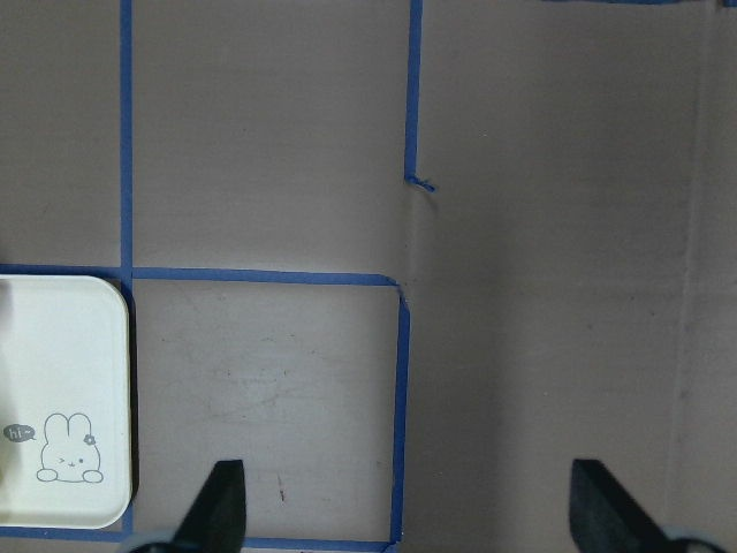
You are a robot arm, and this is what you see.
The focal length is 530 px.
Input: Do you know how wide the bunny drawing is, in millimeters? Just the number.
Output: 48
